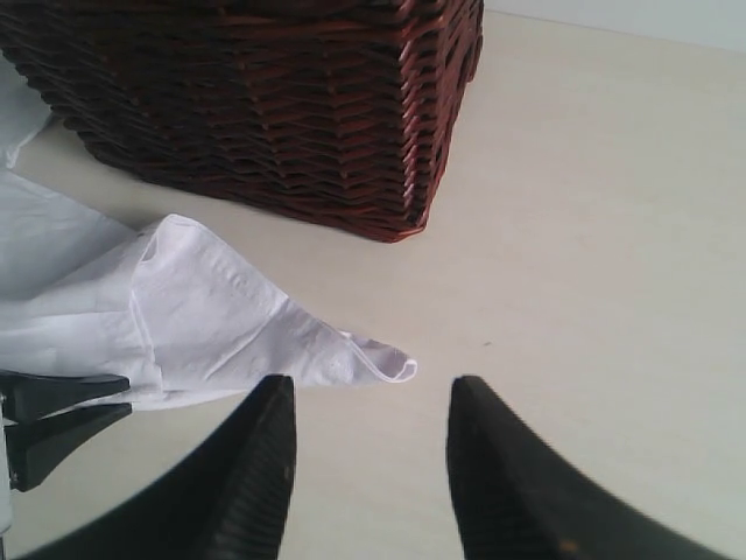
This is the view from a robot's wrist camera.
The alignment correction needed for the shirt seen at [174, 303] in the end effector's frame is 14.1 centimetres to the left and 10.5 centimetres down.
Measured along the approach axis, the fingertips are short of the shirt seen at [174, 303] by 28.3 centimetres.
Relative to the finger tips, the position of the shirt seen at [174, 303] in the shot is higher.
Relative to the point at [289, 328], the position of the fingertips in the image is lower.
